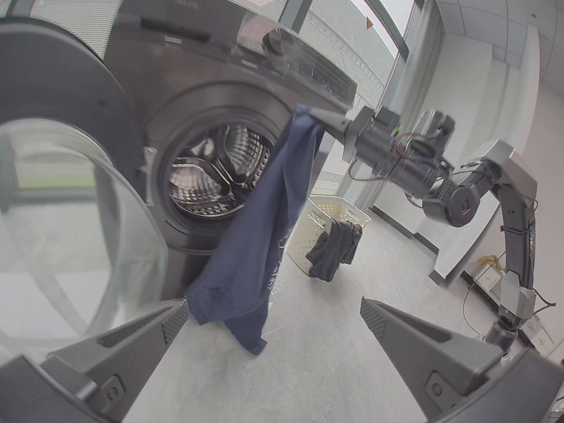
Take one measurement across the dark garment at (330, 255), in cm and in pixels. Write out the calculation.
Real size ≈ 29.7 cm
Endpoints: (315, 277), (353, 224)
Size in pixels = √((353 - 315)² + (277 - 224)²) = 65 px
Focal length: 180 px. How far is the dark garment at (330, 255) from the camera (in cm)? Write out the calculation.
Distance = focal length × real size / size in pixels = 180 × 29.7 / 65 = 82.2 cm
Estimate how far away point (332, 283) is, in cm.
92.9
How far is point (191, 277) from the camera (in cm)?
53.7
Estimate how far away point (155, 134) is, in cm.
29.1
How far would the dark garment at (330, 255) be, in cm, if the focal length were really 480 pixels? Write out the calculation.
Distance = focal length × real size / size in pixels = 480 × 29.7 / 65 = 219.3 cm
